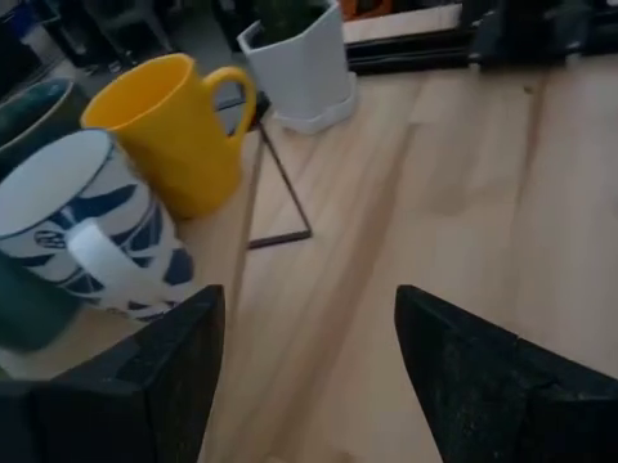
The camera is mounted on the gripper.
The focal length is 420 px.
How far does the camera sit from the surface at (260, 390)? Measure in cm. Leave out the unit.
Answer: 37.1
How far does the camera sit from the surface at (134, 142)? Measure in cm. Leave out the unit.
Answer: 26.0
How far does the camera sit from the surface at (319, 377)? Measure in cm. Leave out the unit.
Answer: 36.2
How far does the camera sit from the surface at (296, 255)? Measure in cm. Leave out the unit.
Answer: 46.4
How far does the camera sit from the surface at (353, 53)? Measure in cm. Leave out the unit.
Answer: 69.1
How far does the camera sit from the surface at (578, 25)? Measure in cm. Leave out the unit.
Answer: 52.7
